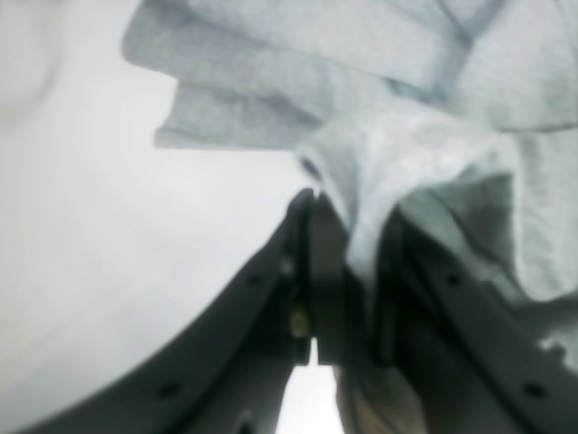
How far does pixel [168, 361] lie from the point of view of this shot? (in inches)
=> 2.6 inches
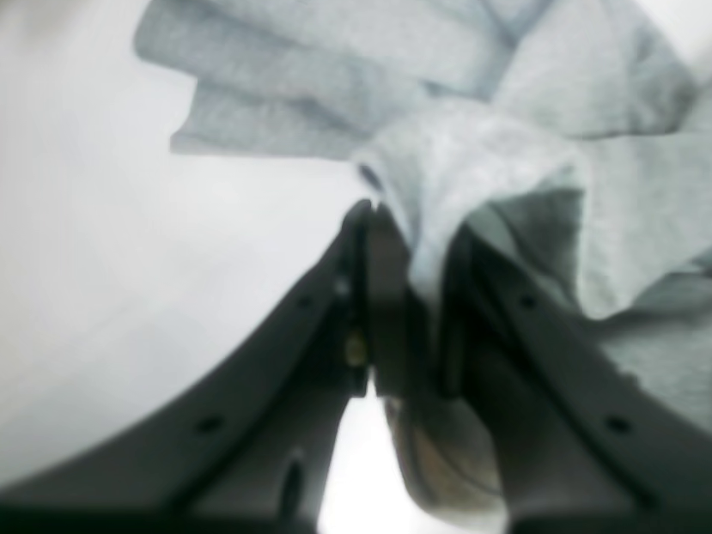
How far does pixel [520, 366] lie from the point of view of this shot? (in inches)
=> 2.8 inches
